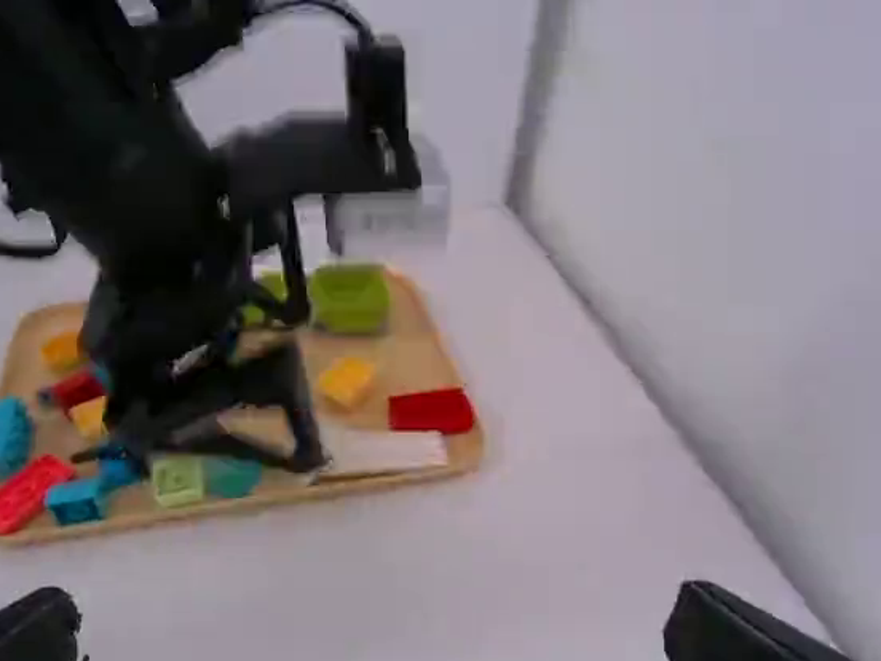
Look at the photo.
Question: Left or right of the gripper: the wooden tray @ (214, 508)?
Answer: Left

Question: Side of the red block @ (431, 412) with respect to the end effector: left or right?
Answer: Right

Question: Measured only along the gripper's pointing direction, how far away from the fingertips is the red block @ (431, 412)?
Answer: 37.1 cm

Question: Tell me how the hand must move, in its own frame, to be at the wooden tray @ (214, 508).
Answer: 11.3 cm to the left, 19.4 cm down, 29.0 cm forward

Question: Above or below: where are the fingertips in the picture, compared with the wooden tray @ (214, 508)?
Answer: Below

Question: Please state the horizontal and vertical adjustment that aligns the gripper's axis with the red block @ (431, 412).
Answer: 4.5 cm to the right, 16.1 cm down

